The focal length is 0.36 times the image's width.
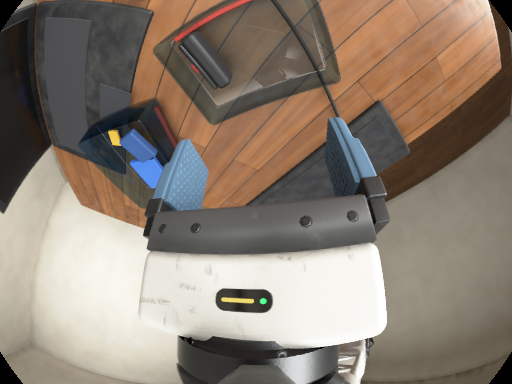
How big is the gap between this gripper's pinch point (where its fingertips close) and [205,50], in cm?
20.7

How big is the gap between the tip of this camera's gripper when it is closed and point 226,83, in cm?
19.4

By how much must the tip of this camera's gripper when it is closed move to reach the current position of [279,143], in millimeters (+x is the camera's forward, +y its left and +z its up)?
(299, -54, 84)

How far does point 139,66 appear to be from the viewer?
242mm

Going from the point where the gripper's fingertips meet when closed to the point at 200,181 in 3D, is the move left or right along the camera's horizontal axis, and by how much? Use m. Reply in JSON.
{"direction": "left", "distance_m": 0.045}

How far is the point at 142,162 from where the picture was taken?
0.403 meters

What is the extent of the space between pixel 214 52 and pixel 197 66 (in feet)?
0.130

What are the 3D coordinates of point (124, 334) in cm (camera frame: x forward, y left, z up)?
(135.2, 166.0, -179.9)

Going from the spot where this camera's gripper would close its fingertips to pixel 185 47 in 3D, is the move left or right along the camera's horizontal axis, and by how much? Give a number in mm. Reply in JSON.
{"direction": "left", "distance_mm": 107}

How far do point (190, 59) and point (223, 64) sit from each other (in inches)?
2.29

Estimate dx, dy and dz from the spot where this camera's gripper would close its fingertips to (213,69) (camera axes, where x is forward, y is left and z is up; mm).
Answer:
(101, 68, 154)

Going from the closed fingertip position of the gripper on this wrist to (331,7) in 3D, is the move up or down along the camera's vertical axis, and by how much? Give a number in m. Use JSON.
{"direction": "up", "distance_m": 0.257}

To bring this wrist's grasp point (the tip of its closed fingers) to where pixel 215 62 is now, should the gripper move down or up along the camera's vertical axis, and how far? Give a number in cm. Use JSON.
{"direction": "up", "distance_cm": 16.4}

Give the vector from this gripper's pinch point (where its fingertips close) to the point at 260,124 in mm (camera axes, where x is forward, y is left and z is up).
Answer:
(253, -7, 115)

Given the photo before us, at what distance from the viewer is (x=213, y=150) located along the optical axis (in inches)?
17.61

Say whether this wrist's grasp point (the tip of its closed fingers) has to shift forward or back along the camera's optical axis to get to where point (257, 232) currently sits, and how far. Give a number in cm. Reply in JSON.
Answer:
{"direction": "back", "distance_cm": 6.3}

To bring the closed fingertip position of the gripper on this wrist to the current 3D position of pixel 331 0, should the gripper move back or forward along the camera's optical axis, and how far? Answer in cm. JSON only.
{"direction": "forward", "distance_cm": 2.3}

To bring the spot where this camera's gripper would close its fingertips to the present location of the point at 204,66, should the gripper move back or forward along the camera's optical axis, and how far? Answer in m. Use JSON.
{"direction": "forward", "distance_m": 0.096}

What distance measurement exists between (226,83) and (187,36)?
101mm

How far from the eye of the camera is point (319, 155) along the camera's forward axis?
43.6 centimetres
